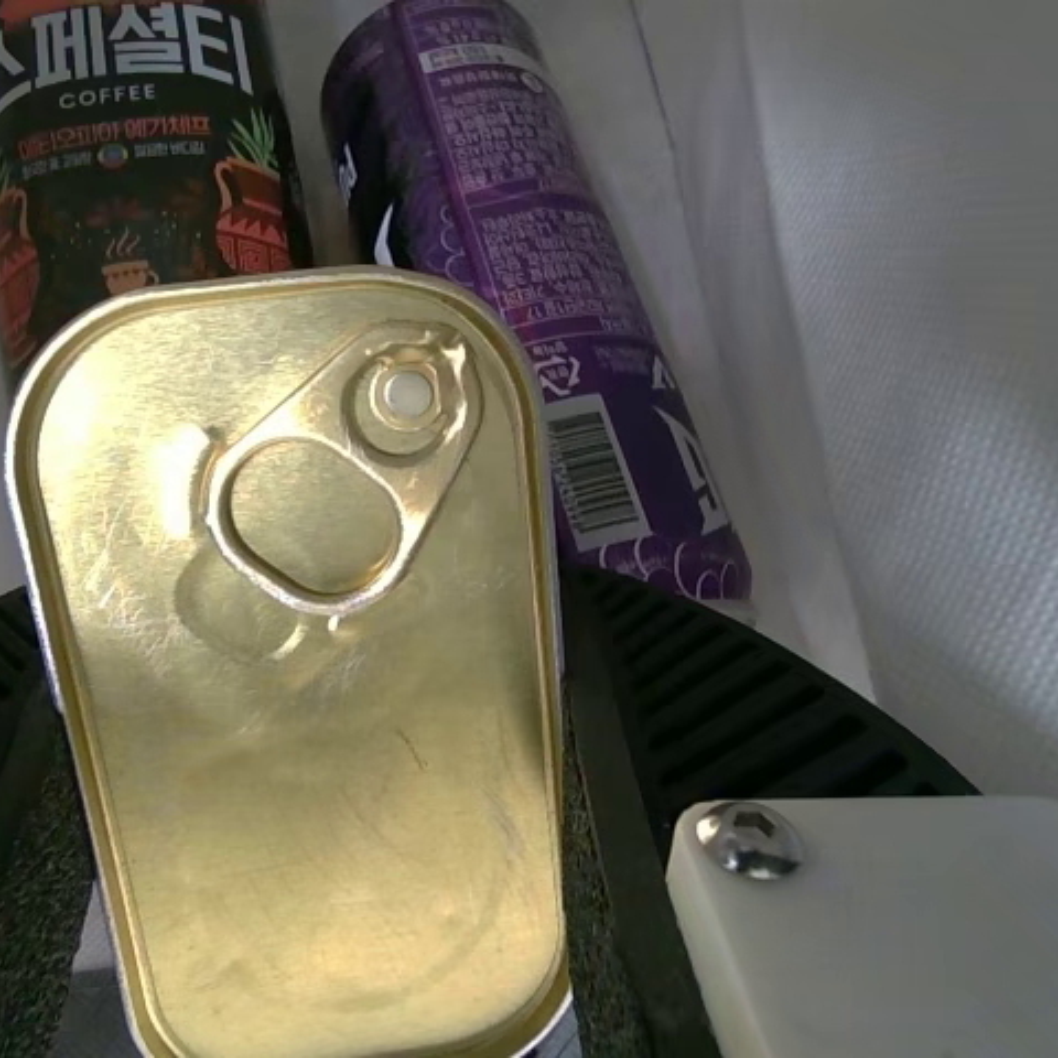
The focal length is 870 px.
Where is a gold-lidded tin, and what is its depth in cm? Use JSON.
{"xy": [281, 501], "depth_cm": 8.9}
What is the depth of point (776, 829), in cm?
6.2
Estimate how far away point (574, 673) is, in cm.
9.1
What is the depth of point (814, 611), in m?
0.21
